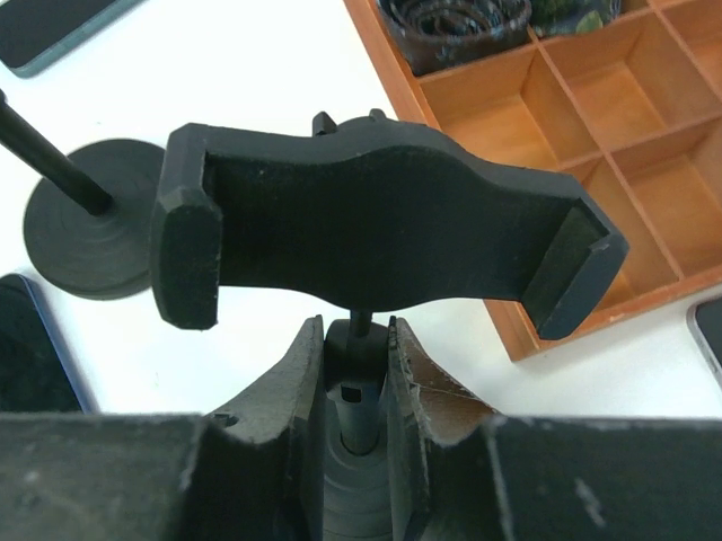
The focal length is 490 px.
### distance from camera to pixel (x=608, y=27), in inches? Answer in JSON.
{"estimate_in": 12}

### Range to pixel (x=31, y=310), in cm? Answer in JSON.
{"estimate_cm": 30}

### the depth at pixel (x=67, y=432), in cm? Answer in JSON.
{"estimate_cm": 3}

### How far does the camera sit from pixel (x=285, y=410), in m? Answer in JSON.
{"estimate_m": 0.08}

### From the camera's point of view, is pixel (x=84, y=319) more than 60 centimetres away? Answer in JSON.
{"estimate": false}

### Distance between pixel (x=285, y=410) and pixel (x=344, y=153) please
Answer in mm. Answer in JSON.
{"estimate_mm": 42}

